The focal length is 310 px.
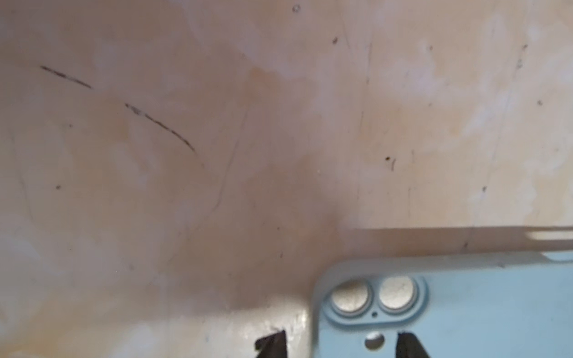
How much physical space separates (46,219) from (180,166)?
0.04 meters

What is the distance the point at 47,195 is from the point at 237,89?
0.217 feet

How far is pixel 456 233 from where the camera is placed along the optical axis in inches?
4.16

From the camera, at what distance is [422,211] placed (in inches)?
4.13

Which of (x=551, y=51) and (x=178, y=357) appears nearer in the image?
(x=551, y=51)

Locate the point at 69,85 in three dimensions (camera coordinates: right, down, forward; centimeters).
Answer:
(-6.3, -2.6, 10.4)

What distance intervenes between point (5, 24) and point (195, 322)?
0.10 meters

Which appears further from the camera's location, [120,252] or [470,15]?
[120,252]

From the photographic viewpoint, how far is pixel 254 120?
103 mm

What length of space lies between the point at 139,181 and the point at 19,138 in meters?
0.03

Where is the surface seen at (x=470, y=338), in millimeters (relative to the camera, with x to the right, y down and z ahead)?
(74, 60, 113)

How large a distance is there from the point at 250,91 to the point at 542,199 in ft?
0.37

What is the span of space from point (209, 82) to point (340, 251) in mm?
68

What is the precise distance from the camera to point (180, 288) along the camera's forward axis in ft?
0.38

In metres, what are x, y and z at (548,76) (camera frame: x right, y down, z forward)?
(0.093, -0.034, 0.094)

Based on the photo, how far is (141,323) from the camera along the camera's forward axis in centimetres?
11.7

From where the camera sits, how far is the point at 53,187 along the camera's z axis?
11.0cm

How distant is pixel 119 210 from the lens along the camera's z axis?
11.0cm

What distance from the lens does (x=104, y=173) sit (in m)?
0.11

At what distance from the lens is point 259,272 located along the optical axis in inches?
4.41
